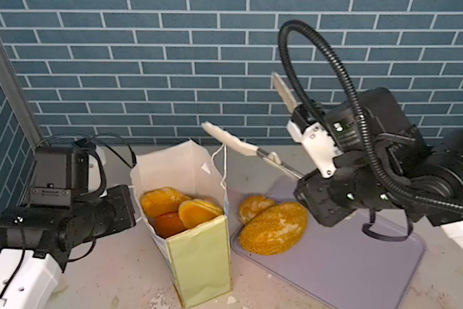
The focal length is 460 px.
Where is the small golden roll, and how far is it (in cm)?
(249, 208), 104.4 cm
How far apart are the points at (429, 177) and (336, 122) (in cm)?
10.7
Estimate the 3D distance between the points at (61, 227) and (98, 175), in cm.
13.8
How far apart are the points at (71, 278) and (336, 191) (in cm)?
68.7
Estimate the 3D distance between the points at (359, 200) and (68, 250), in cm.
34.4
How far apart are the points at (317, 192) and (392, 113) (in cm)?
14.3
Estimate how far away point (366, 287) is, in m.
0.973
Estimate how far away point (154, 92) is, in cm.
114.5
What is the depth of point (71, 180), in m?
0.576
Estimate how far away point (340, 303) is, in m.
0.944
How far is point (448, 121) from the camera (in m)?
1.223
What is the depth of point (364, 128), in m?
0.437
